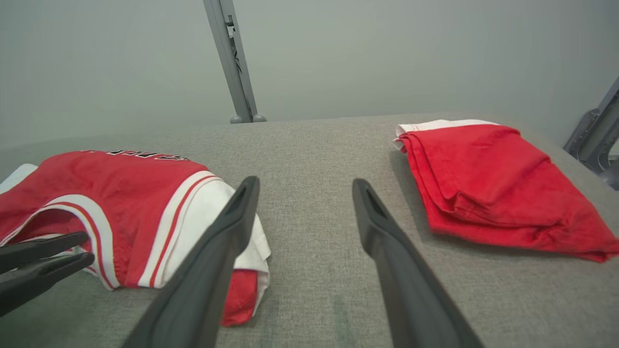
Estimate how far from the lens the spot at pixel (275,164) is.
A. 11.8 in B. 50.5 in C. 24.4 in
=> A. 11.8 in
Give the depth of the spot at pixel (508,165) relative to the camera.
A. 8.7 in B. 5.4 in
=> A. 8.7 in
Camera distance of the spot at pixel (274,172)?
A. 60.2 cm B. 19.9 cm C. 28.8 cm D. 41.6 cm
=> C. 28.8 cm
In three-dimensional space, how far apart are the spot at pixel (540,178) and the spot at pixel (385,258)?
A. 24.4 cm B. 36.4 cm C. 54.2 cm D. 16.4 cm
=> A. 24.4 cm
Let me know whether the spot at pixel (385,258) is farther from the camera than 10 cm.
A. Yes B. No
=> B. No
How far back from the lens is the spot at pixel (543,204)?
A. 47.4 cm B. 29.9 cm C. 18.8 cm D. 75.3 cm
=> C. 18.8 cm
